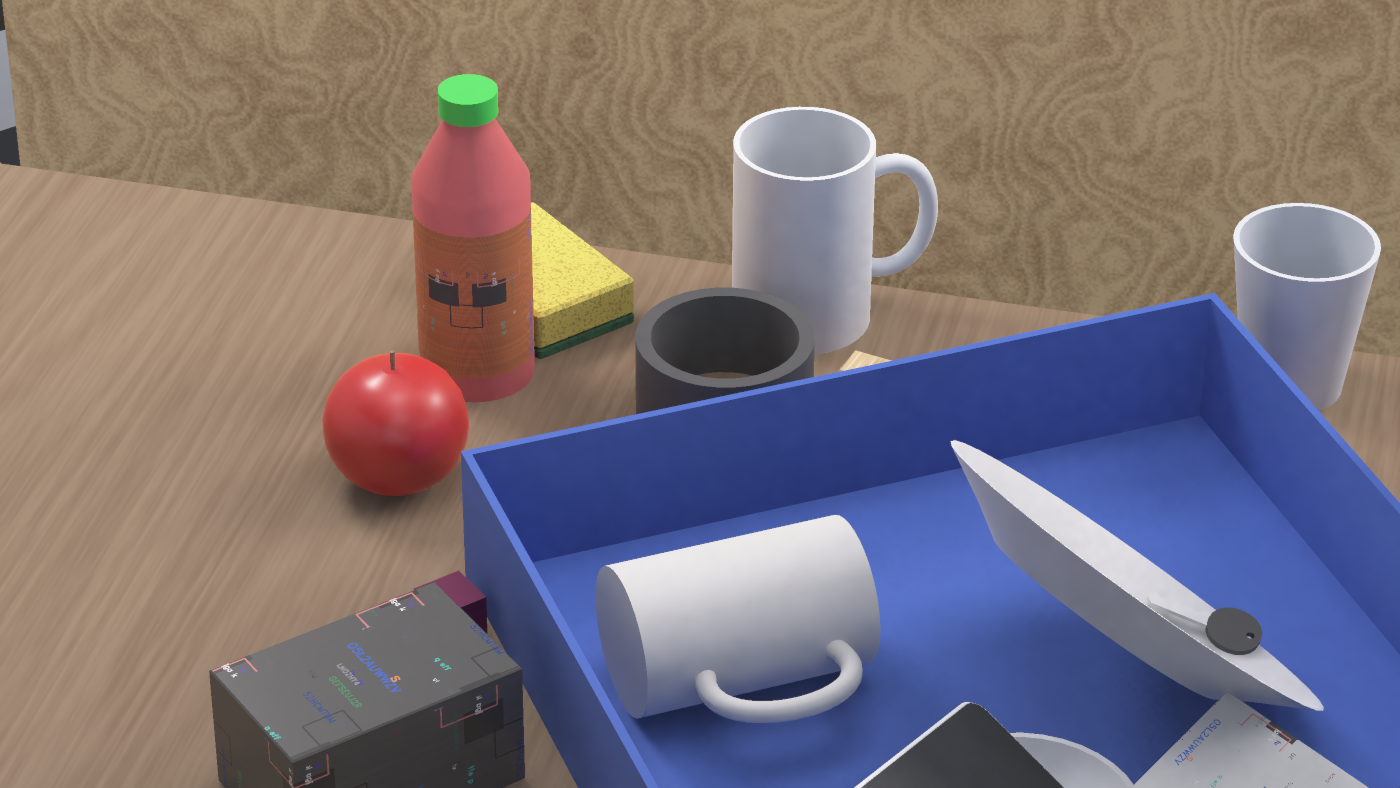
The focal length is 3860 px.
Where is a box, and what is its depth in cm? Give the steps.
Pixel: (374, 704)
Edges: (210, 685), (522, 685)
Size in pixels = 522 - 210 = 312 px
Physical size ≈ 13.8 cm
Depth = focal length × physical size / size in pixels = 3860 × 13.8 / 312 = 170.7 cm
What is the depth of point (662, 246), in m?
2.445
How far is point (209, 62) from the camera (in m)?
2.450
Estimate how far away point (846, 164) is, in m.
2.044
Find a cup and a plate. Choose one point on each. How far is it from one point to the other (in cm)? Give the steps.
Cup: at (1305, 290), depth ≈ 194.1 cm
Plate: at (1110, 598), depth ≈ 166.1 cm
Gap in the image plane ≈ 19.0 cm
Depth gap = 194.1 - 166.1 = 28.0 cm
Distance = √(gap in the image plane² + depth gap²) = √(19.0² + 28.0²) = 33.8 cm
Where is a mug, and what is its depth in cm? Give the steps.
Pixel: (817, 216)
Edges: (757, 290), (872, 133)
Size in pixels = √((872 - 757)² + (290 - 133)²) = 195 px
Physical size ≈ 10.2 cm
Depth = focal length × physical size / size in pixels = 3860 × 10.2 / 195 = 201.9 cm
